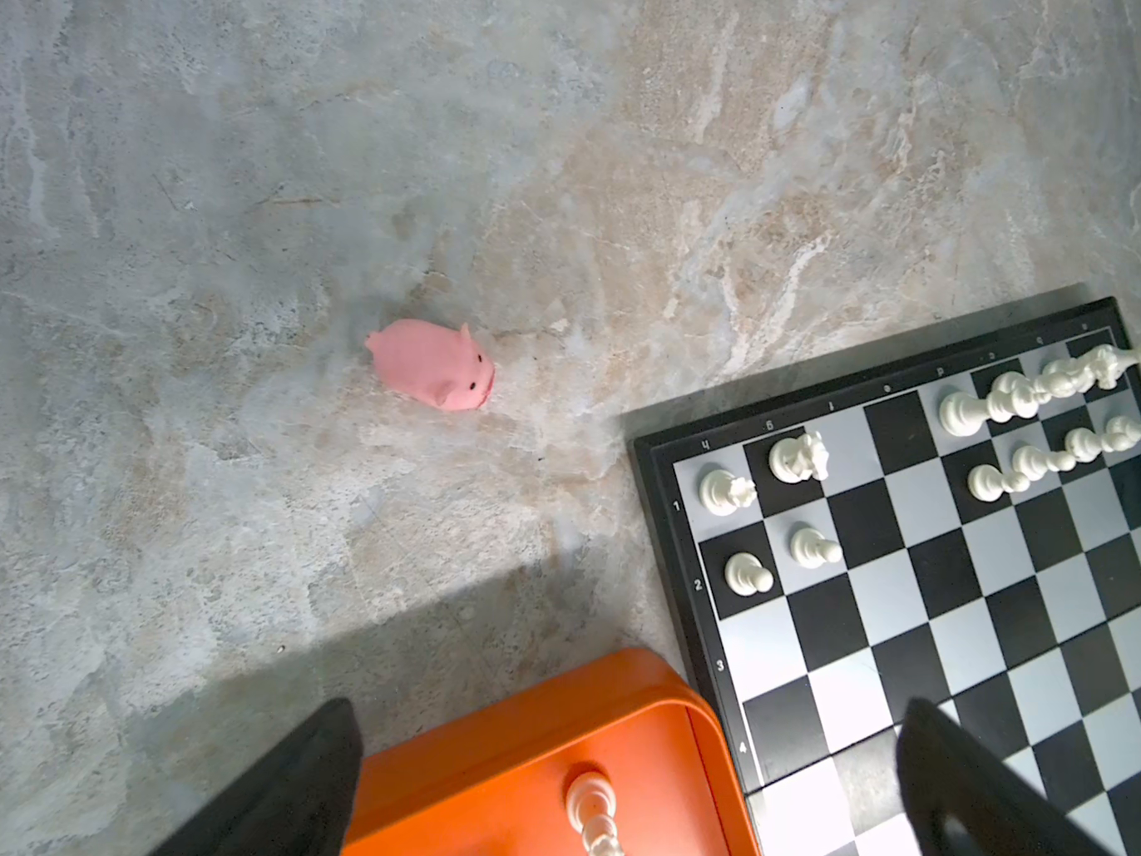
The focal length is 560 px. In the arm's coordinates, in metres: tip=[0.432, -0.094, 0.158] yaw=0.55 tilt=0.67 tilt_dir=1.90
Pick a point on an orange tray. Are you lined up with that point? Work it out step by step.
Orange tray: at (458, 769)
Going straight down, the gripper lands at: (562, 599)
Error right in the picture ≈ -0.036 m
Error up in the picture ≈ -0.042 m
Picture right, in the arm's axes = (cos(yaw), sin(yaw)) = (cos(0.55), sin(0.55)) = (0.853, 0.523)
Picture up, in the arm's axes = (-sin(yaw), cos(yaw)) = (-0.523, 0.853)
Move = error right × picture right + error up × picture up = -0.036 × (0.853, 0.523) + (-0.042) × (-0.523, 0.853) = (-0.009, -0.055) m
Goal = tip + move = (0.432, -0.094) + (-0.009, -0.055) = (0.423, -0.149) m
Length of the move = √((-0.009)² + (-0.055)²) = 0.056 m
Lined up (within 0.02 m)? 0.056 ≥ 0.02, so no
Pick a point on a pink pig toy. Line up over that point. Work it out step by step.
Pink pig toy: at (431, 363)
Going straight down, the gripper lands at: (562, 599)
Error right in the picture ≈ -0.054 m
Error up in the picture ≈ 0.087 m
Picture right, in the arm's axes = (cos(yaw), sin(yaw)) = (cos(0.55), sin(0.55)) = (0.853, 0.523)
Picture up, in the arm's axes = (-sin(yaw), cos(yaw)) = (-0.523, 0.853)
Move = error right × picture right + error up × picture up = -0.054 × (0.853, 0.523) + 0.087 × (-0.523, 0.853) = (-0.092, 0.046) m
Goal = tip + move = (0.432, -0.094) + (-0.092, 0.046) = (0.340, -0.048) m
Length of the move = √((-0.092)² + 0.046²) = 0.103 m
Lined up before moving (within 0.02 m)? 0.103 ≥ 0.02, so no
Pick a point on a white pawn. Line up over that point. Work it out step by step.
White pawn: at (813, 550)
Going straight down, the gripper lands at: (562, 599)
Error right in the picture ≈ 0.104 m
Error up in the picture ≈ 0.019 m
Picture right, in the arm's axes = (cos(yaw), sin(yaw)) = (cos(0.55), sin(0.55)) = (0.853, 0.523)
Picture up, in the arm's axes = (-sin(yaw), cos(yaw)) = (-0.523, 0.853)
Move = error right × picture right + error up × picture up = 0.104 × (0.853, 0.523) + 0.019 × (-0.523, 0.853) = (0.079, 0.071) m
Goal = tip + move = (0.432, -0.094) + (0.079, 0.071) = (0.511, -0.023) m
Length of the move = √(0.079² + 0.071²) = 0.106 m
Lined up before moving (within 0.02 m)? 0.106 ≥ 0.02, so no
